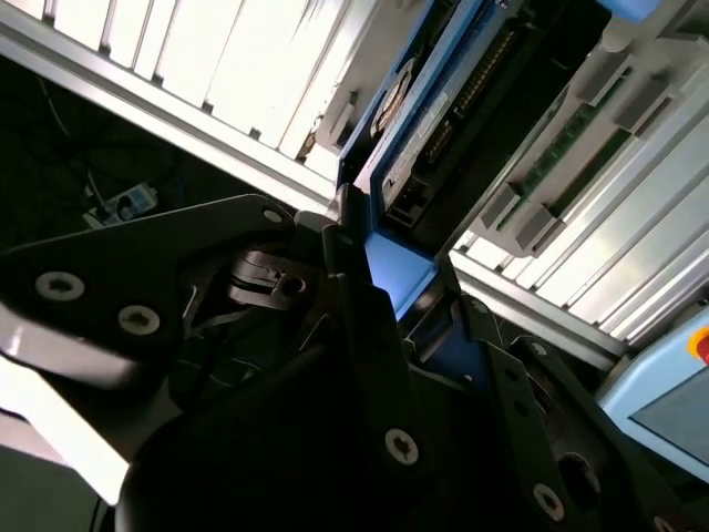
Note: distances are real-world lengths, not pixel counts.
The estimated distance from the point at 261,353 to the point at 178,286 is 60.5 in.
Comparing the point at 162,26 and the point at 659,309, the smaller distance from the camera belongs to the point at 162,26.
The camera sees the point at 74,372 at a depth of 2.5 in.
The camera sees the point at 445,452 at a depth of 3.0 in.
